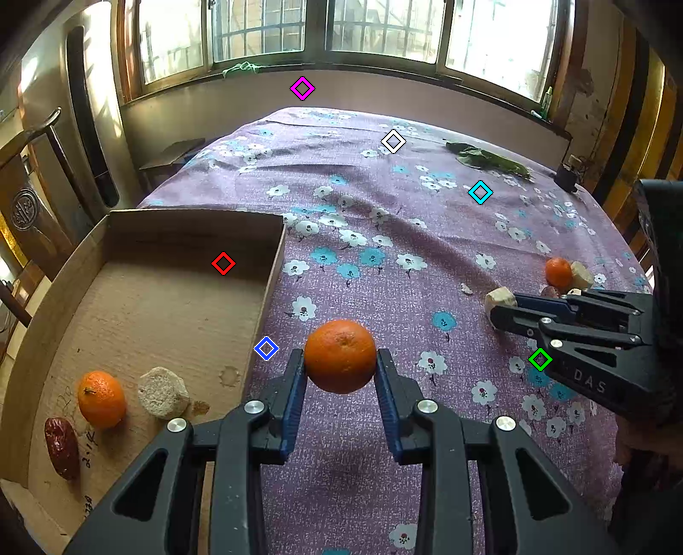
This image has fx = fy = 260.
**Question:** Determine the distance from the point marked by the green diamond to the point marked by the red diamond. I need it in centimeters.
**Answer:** Straight line: 27.5 cm.

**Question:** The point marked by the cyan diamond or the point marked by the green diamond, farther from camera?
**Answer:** The point marked by the cyan diamond sits farther back.

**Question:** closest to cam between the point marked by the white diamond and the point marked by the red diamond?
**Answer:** It's the point marked by the red diamond.

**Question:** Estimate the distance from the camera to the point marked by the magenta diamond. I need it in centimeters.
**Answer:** Around 97.9 cm.

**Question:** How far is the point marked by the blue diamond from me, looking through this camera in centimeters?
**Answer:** 16.6 cm, roughly.

